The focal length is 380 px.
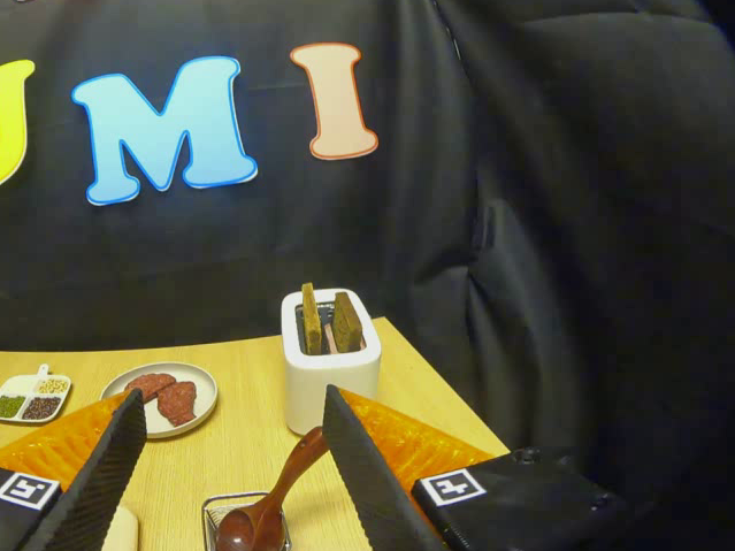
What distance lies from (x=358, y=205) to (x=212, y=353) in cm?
48.4

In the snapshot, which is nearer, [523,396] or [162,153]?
[162,153]

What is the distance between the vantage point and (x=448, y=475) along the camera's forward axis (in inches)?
3.31

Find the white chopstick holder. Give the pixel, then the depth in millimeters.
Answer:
(330, 356), 434 millimeters

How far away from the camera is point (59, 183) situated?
0.508 m

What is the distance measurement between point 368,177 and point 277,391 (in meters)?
0.551

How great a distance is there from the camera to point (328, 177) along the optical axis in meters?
0.774

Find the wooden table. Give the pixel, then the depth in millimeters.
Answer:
(230, 448), 436 millimeters

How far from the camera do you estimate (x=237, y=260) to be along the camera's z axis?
736 millimetres

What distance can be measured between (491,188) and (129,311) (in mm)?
920

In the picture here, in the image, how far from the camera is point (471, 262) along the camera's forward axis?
0.948 meters

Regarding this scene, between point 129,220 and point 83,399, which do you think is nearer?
point 83,399

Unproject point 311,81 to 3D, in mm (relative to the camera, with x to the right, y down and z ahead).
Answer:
(-90, -471, 690)

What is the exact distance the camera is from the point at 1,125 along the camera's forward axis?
392mm

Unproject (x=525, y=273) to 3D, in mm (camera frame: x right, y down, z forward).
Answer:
(390, 3, 840)

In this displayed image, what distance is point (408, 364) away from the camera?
0.654 m

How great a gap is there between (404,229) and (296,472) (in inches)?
28.05

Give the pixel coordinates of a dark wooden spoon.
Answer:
(265, 505)

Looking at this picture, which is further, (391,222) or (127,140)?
(391,222)

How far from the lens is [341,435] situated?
5.01 inches
